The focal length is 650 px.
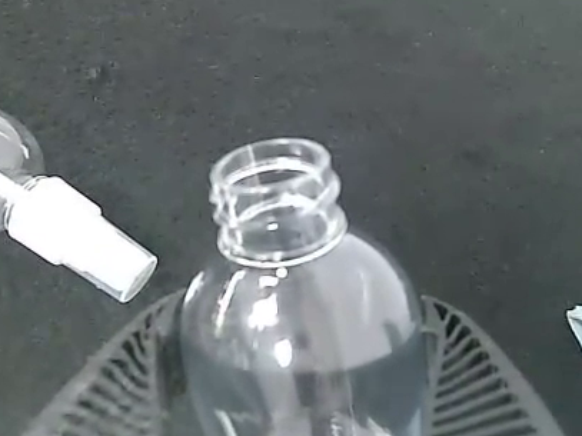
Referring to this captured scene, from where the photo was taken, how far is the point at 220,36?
0.841ft

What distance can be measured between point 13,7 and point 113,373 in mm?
191

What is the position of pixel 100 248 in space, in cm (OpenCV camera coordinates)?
(-5.7, 0.9, 19.8)

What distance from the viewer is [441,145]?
0.789 ft

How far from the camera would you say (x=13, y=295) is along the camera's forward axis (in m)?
0.207

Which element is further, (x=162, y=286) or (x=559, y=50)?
(x=559, y=50)

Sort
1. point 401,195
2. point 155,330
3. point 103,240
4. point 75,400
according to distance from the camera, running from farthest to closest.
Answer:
point 401,195 → point 103,240 → point 155,330 → point 75,400

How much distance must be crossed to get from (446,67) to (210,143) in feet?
0.326

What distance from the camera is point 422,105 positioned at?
248mm

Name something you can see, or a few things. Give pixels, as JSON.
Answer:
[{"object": "uncapped bottle", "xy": [296, 226]}]

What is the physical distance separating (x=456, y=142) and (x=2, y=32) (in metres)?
0.178

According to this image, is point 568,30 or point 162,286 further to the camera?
point 568,30

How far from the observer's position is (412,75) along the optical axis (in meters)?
0.254

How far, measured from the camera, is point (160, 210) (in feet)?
0.732

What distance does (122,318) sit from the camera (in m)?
0.206

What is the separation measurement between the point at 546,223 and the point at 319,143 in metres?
0.087

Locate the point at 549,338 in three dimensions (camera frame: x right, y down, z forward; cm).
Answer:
(8.5, 3.9, 21.1)

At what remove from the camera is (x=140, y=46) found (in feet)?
0.827
